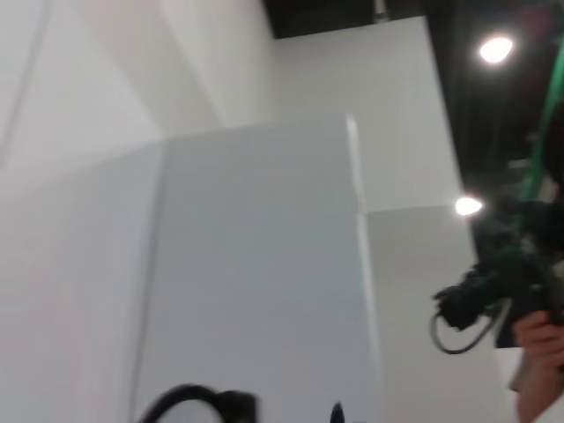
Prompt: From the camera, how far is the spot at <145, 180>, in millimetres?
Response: 963 millimetres or so.

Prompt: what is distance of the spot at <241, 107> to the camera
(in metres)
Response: It's roughly 1.70 metres from the lens.

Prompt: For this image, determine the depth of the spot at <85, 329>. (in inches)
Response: Depth: 29 inches.

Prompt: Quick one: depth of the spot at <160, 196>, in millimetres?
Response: I'd estimate 988 millimetres.

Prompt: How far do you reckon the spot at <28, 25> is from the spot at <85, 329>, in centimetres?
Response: That's roughly 40 centimetres.

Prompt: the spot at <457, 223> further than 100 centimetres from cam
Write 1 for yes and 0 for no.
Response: 1

